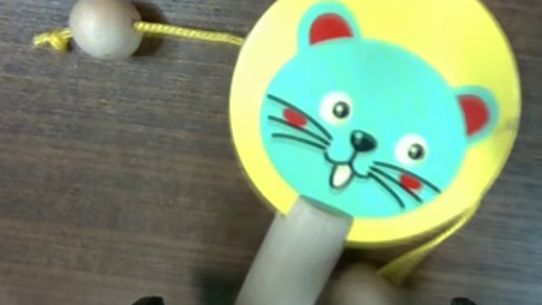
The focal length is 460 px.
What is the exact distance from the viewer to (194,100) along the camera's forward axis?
0.094 meters

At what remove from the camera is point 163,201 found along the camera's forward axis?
10.4 cm

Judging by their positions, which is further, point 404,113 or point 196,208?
point 196,208

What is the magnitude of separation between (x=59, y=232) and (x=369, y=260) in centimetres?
7.2

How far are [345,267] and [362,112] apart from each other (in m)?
0.039

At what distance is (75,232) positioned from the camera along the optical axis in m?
0.111

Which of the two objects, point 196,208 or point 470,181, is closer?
point 470,181

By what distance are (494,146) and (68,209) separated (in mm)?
92

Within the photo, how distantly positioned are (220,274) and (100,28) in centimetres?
5.9

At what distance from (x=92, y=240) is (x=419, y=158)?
3.05 inches

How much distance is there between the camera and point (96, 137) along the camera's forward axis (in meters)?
0.100

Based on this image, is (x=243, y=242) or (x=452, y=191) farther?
(x=243, y=242)

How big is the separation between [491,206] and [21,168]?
10.2 centimetres

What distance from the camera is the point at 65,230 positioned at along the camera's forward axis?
0.111 metres

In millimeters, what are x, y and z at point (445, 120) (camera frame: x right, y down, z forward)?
(30, -6, 78)

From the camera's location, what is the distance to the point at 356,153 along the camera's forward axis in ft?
0.270

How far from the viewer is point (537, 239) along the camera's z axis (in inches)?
3.64

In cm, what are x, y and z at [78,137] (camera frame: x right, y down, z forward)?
(-4.1, -0.3, 10.1)

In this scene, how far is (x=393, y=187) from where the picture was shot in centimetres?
8.3

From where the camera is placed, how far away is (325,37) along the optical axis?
0.077m

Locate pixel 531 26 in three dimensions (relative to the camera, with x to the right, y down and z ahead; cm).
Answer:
(4.6, -2.2, 7.8)
